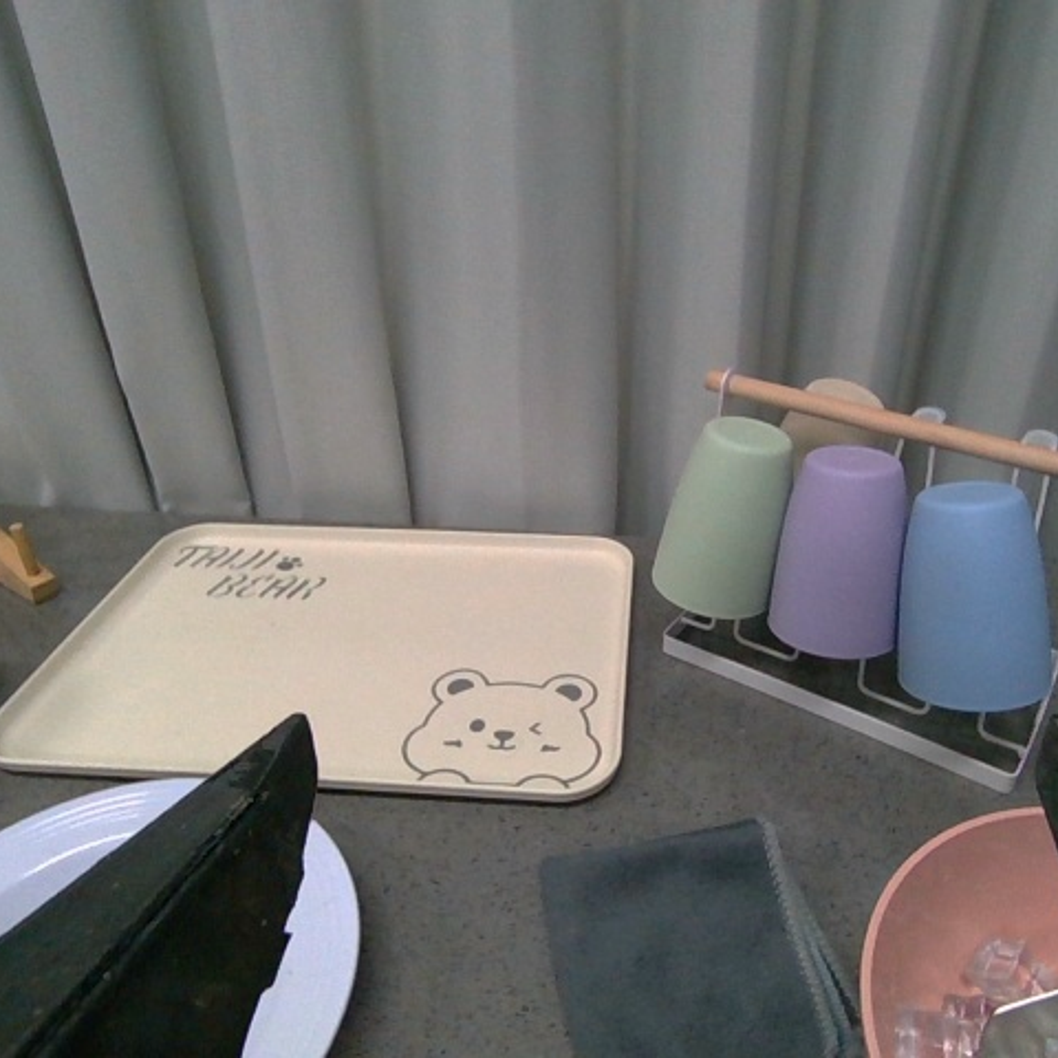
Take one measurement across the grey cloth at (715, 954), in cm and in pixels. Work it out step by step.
True size ~ 12.2 cm
Opposite edges: (557, 985), (823, 934)
Size in the image = sqrt((823 - 557)**2 + (985 - 934)**2) = 271 px
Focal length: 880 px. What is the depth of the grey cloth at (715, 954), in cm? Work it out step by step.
Distance from the camera = focal length * true size / size in the image = 880 * 12.2 / 271 = 39.6 cm
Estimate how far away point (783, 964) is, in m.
0.387
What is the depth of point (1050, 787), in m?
0.098
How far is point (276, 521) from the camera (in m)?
0.773
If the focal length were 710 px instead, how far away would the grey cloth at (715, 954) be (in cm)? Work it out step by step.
Distance from the camera = focal length * true size / size in the image = 710 * 12.2 / 271 = 32.0 cm
